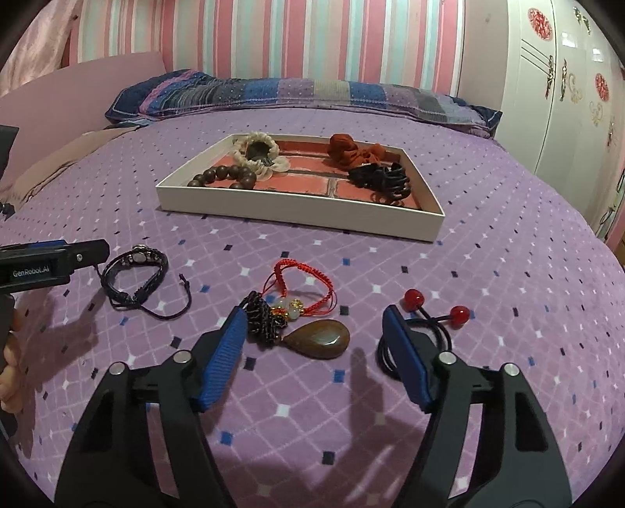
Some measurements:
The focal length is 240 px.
[request] Which is nearer to the camera, would you say: the orange scrunchie at [343, 150] or the brown pendant?
A. the orange scrunchie
B. the brown pendant
[reply] B
[request] How long is the brown pendant at its longest point?
A. 0.009m
B. 0.040m
C. 0.019m
[reply] B
[request] How far back from the lens is the cream scrunchie at [263, 172]?
A. 0.509m
B. 0.327m
C. 0.794m
D. 0.210m
[reply] B
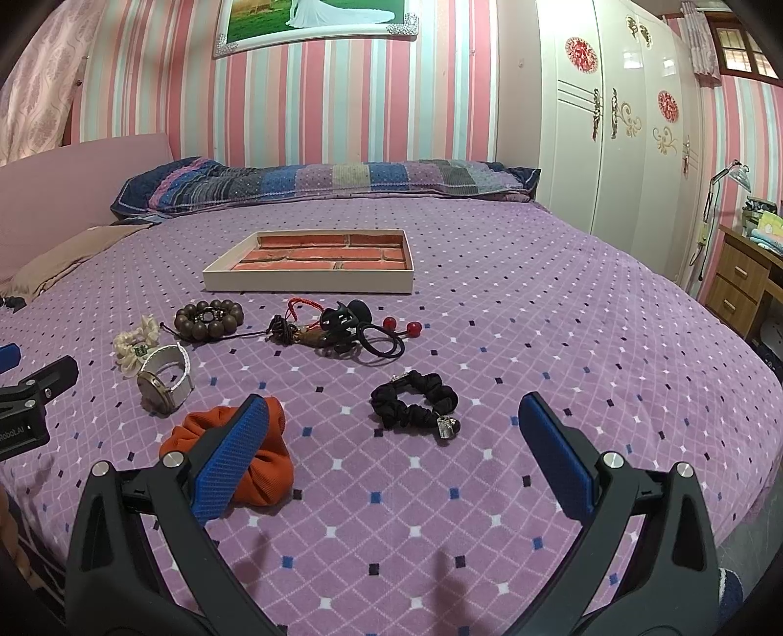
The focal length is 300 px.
[request] Which is nearer to the camera, would you say: the shallow brick-lined tray or the orange scrunchie at [267, 480]?
A. the orange scrunchie
B. the shallow brick-lined tray
[reply] A
[request] How far back from the lens is the black scrunchie at [392, 411]?
A. 0.104m
B. 0.430m
C. 0.212m
[reply] C
